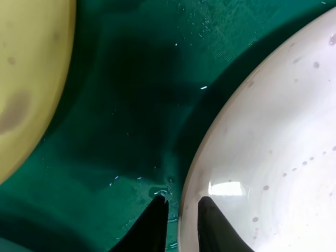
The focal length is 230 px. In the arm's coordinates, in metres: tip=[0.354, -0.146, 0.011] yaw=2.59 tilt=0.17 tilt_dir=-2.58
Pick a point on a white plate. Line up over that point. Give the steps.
White plate: pixel (308, 141)
Where the gripper would land: (179, 195)
Gap right in the image ≈ 0.054 m
Gap up in the image ≈ 0.026 m
Image right, in the arm's axes = (cos(yaw), sin(yaw)) = (cos(2.59), sin(2.59)) = (-0.852, 0.524)
Image up, in the arm's axes = (-sin(yaw), cos(yaw)) = (-0.524, -0.852)
Move = gap right × image right + gap up × image up = 0.054 × (-0.852, 0.524) + 0.026 × (-0.524, -0.852) = (-0.060, 0.006) m
Goal = tip + move = (0.354, -0.146) + (-0.060, 0.006) = (0.294, -0.140) m
Distance to move = √((-0.060)² + 0.006²) = 0.060 m
Already lined up (within 0.02 m)? 0.060 ≥ 0.02, so no
